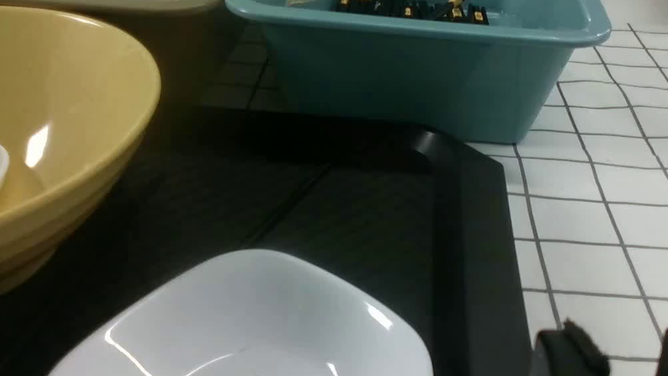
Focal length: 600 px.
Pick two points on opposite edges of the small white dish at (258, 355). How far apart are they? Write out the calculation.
Actual size: about 13.2 cm
Edges: (77, 346), (424, 346)
Size in pixels = 424 - 77 = 347 px
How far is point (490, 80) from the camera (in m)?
0.376
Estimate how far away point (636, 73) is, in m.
0.531
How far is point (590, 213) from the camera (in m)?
0.369
